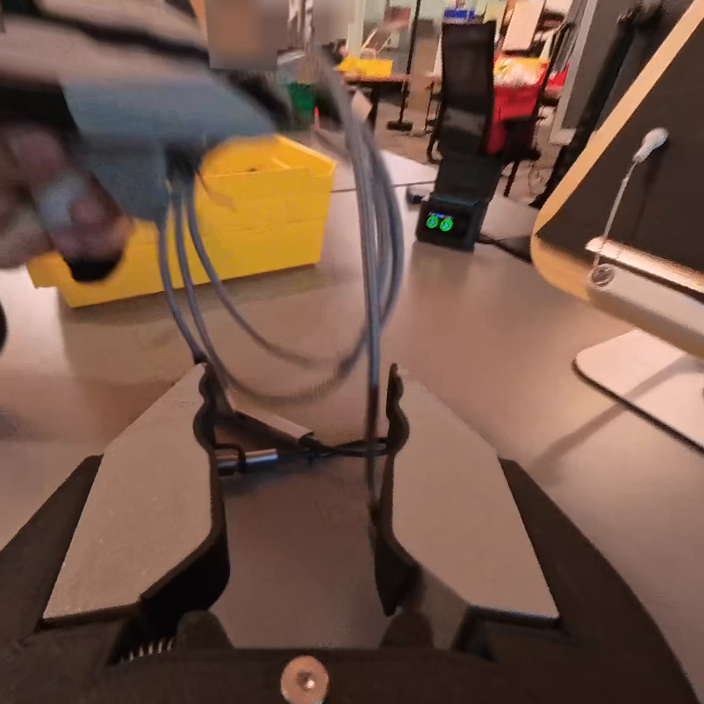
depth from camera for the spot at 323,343 Approx. 35.2 centimeters
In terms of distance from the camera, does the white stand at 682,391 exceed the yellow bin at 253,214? No
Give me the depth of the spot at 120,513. Approx. 6.8 centimeters
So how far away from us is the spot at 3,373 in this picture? Approx. 27.6 centimeters
